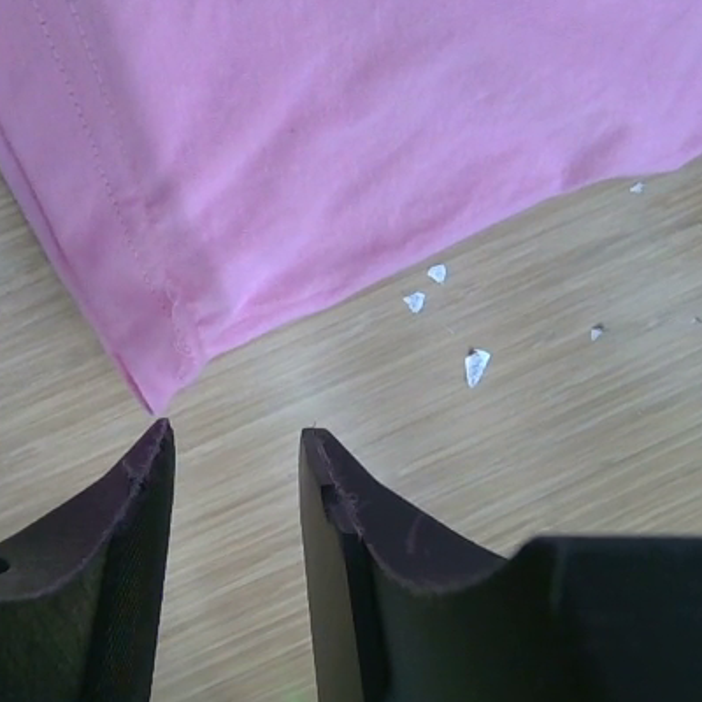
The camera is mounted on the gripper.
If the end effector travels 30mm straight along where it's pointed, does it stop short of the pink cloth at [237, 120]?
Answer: yes
